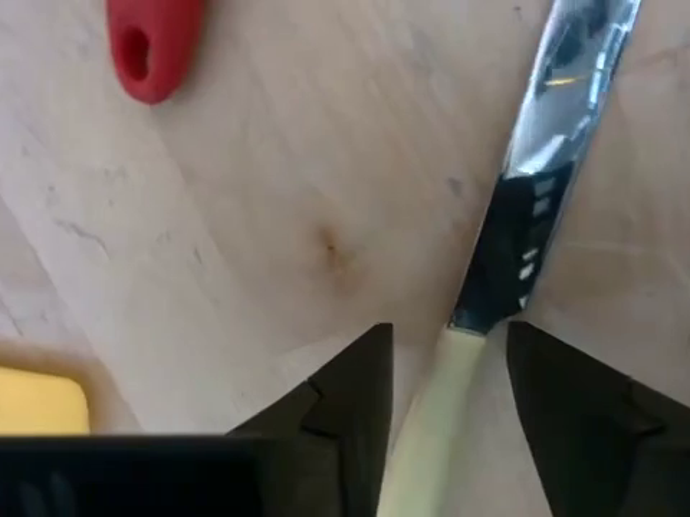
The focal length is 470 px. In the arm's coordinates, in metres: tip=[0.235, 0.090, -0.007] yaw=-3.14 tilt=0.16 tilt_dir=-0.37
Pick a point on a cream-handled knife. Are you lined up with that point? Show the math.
Cream-handled knife: pixel (519, 246)
Spot straight below the gripper: (452, 340)
Offset right in the picture ≈ 0.013 m
Offset up in the picture ≈ 0.023 m
Picture right, in the arm's axes = (cos(yaw), sin(yaw)) = (cos(-3.14), sin(-3.14)) = (-1.000, -0.002)
Picture up, in the arm's axes = (-sin(yaw), cos(yaw)) = (0.002, -1.000)
Move = offset right × picture right + offset up × picture up = 0.013 × (-1.000, -0.002) + 0.023 × (0.002, -1.000) = (-0.013, -0.023) m
Target = tip + move = (0.235, 0.090) + (-0.013, -0.023) = (0.222, 0.067) m
Distance to move = √((-0.013)² + (-0.023)²) = 0.026 m
Lined up (within 0.02 m)? 0.026 ≥ 0.02, so no
